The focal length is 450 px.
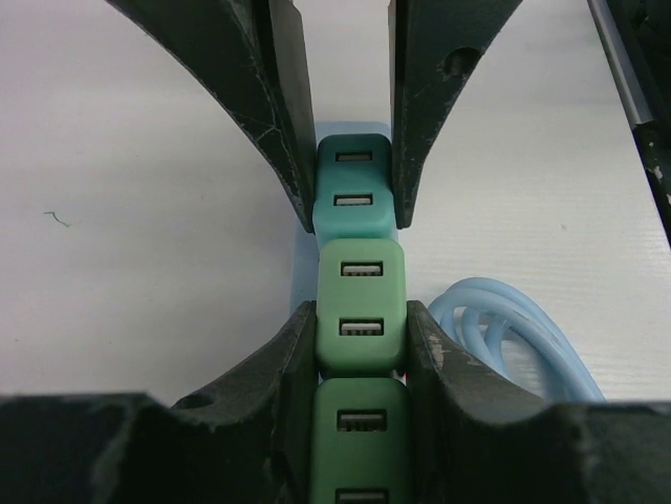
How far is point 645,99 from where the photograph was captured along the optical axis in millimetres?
256

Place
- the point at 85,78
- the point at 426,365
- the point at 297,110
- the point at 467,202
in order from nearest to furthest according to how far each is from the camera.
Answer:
1. the point at 426,365
2. the point at 297,110
3. the point at 467,202
4. the point at 85,78

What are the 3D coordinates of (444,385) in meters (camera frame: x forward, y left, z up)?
(0.078, -0.019, -0.023)

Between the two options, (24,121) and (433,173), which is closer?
(433,173)

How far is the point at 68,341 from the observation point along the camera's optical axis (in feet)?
0.673

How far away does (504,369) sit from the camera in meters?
0.175

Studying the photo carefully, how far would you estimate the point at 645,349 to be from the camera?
0.615ft

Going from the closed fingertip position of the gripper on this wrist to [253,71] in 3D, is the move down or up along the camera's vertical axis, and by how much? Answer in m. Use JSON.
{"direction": "up", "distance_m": 0.058}

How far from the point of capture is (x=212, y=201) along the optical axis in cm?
23.7

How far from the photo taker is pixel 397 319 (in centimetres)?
12.4

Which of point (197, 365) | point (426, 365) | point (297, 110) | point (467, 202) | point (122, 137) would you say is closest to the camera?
point (426, 365)

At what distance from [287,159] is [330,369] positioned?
58 millimetres

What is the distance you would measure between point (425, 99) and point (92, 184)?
20.5cm

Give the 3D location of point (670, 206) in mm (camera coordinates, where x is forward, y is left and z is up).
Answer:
(221, -174, 24)

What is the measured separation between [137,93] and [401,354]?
24.0 cm

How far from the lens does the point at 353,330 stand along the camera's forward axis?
0.124 m

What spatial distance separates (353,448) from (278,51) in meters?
0.094

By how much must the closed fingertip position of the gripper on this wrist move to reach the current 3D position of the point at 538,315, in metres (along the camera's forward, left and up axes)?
(0.023, -0.070, -0.006)

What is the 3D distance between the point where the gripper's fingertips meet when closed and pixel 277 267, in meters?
0.078

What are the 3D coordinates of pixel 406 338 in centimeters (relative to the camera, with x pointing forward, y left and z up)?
(11.8, -1.9, -2.3)

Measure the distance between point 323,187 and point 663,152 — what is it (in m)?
0.210

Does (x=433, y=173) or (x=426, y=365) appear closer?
(x=426, y=365)

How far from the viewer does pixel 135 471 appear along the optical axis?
0.034m

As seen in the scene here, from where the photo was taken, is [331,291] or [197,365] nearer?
[331,291]

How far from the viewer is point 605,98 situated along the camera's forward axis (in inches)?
10.25

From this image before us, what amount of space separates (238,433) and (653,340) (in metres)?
0.208

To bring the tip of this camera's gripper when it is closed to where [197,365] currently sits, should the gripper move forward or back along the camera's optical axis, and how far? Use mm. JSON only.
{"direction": "forward", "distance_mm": 47}
